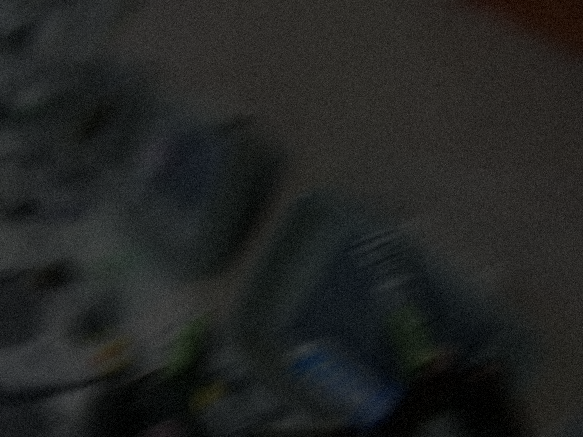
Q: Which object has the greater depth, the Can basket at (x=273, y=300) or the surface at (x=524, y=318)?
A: the Can basket at (x=273, y=300)
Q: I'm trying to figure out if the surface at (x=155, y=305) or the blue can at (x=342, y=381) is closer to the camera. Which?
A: the blue can at (x=342, y=381)
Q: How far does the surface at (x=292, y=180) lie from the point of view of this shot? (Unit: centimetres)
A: roughly 42.8 cm
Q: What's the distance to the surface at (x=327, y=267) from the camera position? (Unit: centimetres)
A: roughly 38.9 cm
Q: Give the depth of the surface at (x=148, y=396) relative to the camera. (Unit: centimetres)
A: roughly 8.8 cm
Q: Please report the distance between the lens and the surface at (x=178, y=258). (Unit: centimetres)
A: roughly 47.1 cm
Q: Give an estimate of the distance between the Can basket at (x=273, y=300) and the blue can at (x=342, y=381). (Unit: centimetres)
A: roughly 13.5 cm
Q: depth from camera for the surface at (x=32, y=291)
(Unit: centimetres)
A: roughly 313.7 cm
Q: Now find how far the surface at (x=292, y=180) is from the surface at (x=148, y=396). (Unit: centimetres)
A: roughly 36.2 cm
